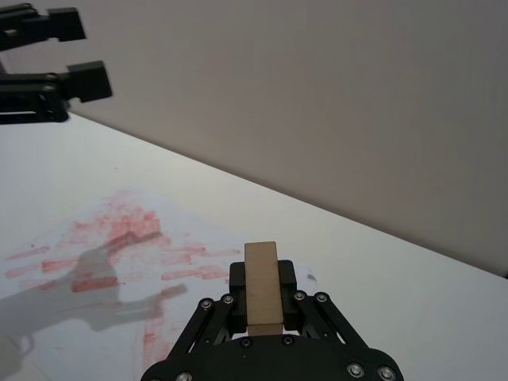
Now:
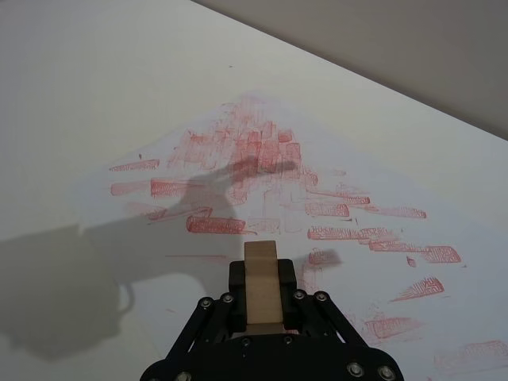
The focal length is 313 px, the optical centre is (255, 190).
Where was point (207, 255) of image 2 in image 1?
[88, 305]
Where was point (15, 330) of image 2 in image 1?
out of view
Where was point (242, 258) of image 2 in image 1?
[114, 301]
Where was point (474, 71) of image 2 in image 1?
[268, 160]
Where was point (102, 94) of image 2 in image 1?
out of view
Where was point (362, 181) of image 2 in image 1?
[201, 238]
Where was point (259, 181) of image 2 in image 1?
[129, 249]
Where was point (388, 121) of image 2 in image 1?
[222, 196]
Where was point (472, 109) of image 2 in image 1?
[274, 182]
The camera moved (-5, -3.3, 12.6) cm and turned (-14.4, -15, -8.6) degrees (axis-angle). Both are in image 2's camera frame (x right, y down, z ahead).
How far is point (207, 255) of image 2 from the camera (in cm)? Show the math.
Match in image 1: (88, 305)
Lens distortion: small
Corrected for the turn = (88, 305) rotated by (14.4, 15, 8.6) degrees = (180, 198)
Disparity in y = 198 - 255 = -57 px
Pixels from centre = 198 - 190 = 8 px
Depth = (focal length * move down - pixels from centre * move ahead) / disparity = (313 * (-3.3) - 8 * 12.6) / (-57) = (-1032.9 - 100.8) / (-57) = -1133.7 / (-57) = 19.9 cm
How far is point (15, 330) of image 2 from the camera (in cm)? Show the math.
Match in image 1: out of view, so can't triangulate
Depth by eye ~ 18.0 cm
